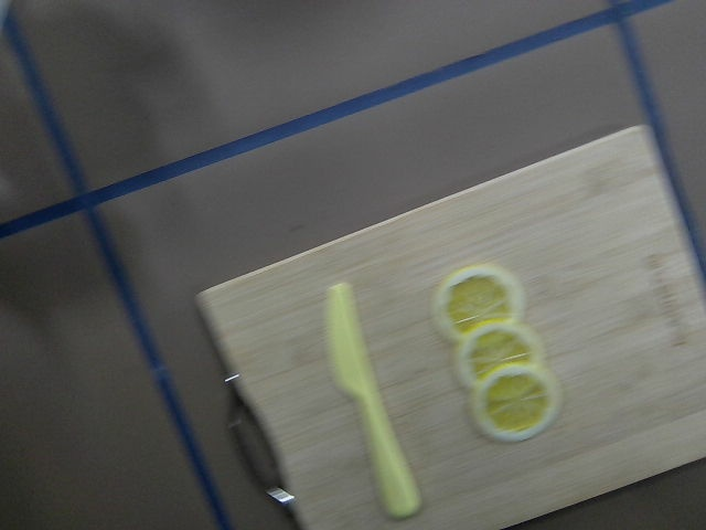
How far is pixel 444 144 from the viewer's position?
36.2cm

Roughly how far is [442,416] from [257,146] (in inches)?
9.17

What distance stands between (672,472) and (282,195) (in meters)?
0.35

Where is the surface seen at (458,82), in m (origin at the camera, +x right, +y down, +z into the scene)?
(0.073, -0.129, 0.358)

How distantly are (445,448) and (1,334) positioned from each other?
335 mm

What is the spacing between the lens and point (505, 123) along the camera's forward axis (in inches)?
14.17

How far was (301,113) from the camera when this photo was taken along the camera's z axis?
0.36m

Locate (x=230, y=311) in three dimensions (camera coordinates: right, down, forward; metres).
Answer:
(-0.087, 0.031, 0.360)

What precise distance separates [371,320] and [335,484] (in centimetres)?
12.2

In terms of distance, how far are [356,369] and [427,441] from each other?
7.3 centimetres

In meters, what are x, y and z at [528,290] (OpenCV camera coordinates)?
(0.122, 0.016, 0.357)

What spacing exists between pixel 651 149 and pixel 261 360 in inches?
12.05

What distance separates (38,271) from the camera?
37.3 cm

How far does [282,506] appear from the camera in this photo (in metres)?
0.39

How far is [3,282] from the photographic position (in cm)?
37.4

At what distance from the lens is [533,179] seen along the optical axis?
0.35 metres

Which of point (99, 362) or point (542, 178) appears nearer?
point (542, 178)

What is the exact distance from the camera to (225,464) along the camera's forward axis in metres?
0.38

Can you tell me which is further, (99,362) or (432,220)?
(99,362)

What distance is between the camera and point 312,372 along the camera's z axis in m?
0.36

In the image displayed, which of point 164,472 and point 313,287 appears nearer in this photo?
point 313,287
